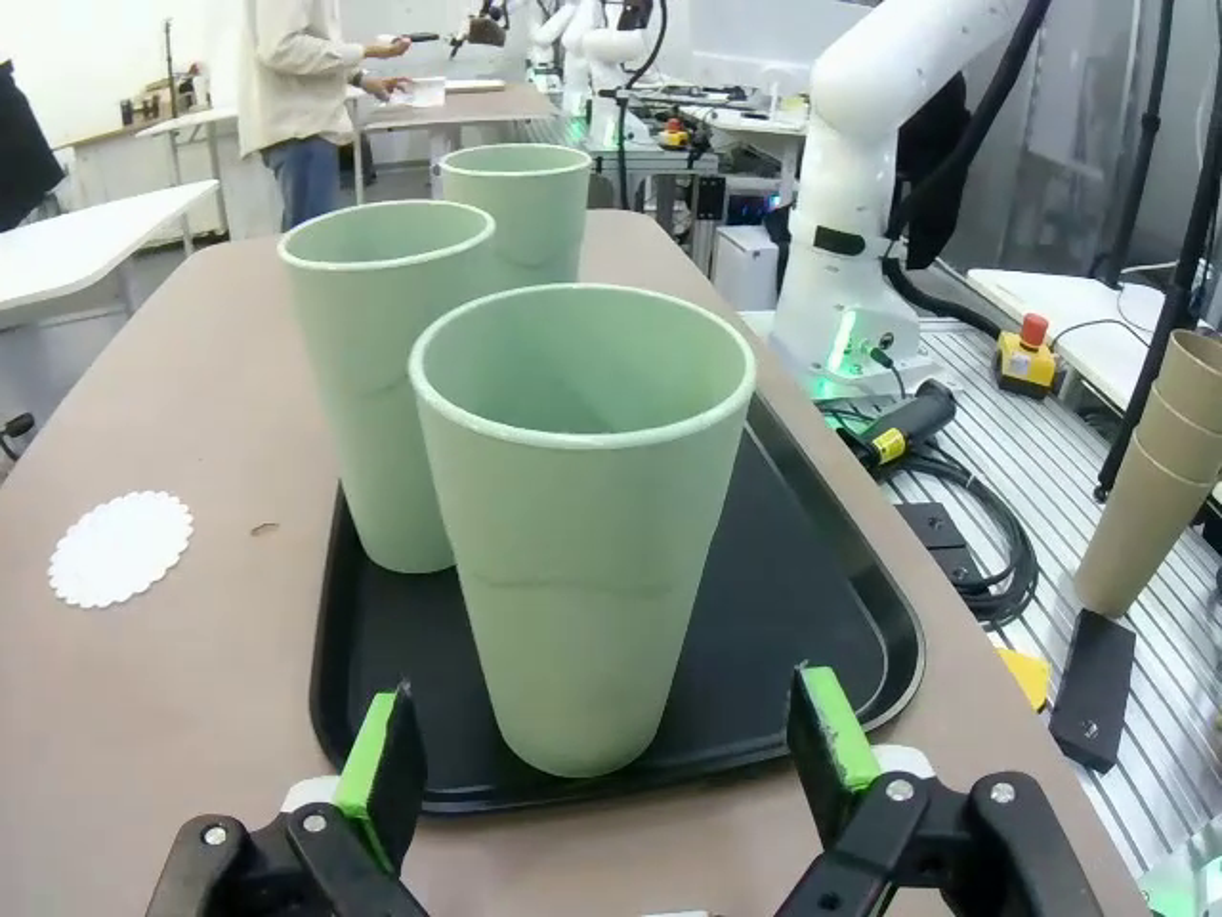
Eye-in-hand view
For my lab report, what is the width of the cup at [583, 409]?
about 7.1 centimeters

Depth of the cup at [583, 409] from the viewer?
about 22.8 centimeters

what is distance of the white scalloped coaster to the camera
about 32.8 centimeters

